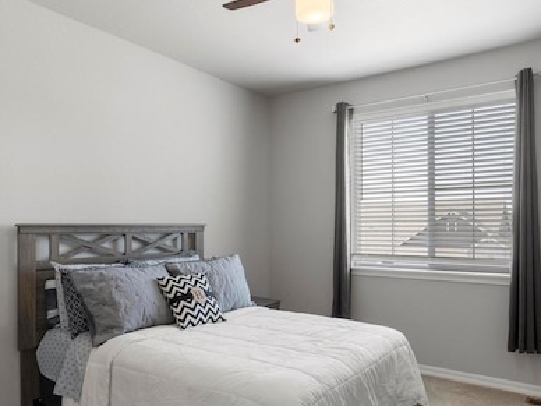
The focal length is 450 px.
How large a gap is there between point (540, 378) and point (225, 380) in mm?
2660

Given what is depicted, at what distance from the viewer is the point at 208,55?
362cm

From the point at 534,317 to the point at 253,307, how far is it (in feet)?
6.62

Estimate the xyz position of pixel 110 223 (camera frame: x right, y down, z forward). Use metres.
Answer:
(-1.13, 0.15, 3.14)

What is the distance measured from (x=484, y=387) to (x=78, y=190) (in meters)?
3.33

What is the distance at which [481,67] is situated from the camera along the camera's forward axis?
3.58 m

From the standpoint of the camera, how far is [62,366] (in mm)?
2421

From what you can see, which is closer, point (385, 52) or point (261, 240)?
point (385, 52)

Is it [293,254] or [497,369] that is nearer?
[497,369]

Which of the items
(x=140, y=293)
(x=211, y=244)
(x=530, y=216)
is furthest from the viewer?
(x=211, y=244)

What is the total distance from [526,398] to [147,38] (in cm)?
377

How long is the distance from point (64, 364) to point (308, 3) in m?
2.23

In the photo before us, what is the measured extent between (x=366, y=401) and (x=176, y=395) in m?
0.86

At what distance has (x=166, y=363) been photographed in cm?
199

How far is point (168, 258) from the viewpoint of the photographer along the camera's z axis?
11.0ft

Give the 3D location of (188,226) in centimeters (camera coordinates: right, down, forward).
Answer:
(-68, 21, 372)

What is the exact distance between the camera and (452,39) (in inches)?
131

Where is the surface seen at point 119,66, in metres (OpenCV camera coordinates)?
(-1.09, -0.98, 3.28)

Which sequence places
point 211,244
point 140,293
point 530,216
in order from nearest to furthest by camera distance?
point 140,293 < point 530,216 < point 211,244

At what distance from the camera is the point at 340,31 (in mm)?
3176

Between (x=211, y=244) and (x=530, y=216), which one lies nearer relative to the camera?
(x=530, y=216)

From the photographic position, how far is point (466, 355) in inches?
139

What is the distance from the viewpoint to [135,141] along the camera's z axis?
3398 millimetres
